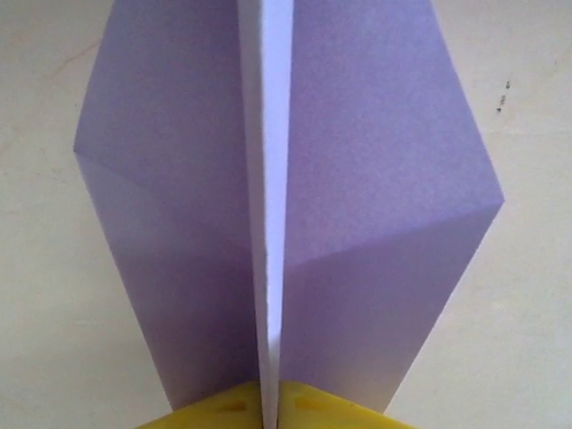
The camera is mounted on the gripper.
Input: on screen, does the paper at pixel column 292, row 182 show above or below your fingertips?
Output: above
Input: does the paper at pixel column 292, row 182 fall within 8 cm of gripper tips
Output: yes
